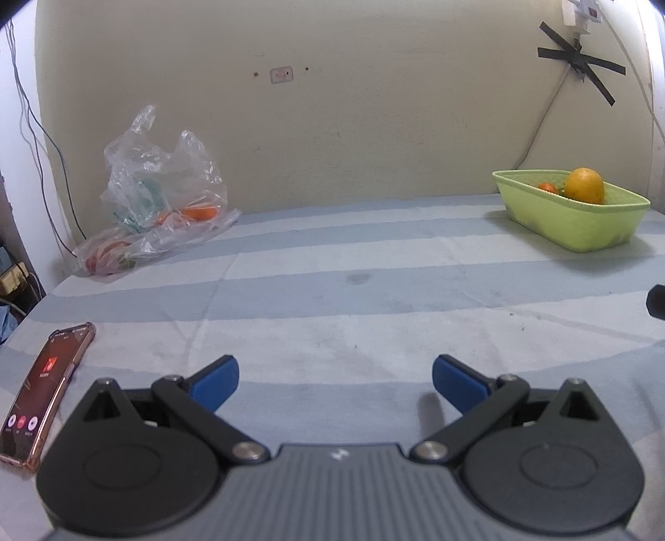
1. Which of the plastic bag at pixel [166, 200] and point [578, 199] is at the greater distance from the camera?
plastic bag at pixel [166, 200]
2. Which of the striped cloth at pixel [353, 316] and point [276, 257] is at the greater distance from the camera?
point [276, 257]
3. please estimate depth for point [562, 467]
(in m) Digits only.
0.045
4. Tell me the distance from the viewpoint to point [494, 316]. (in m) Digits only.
0.190
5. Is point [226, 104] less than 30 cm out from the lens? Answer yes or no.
no
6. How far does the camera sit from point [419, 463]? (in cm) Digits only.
5.7
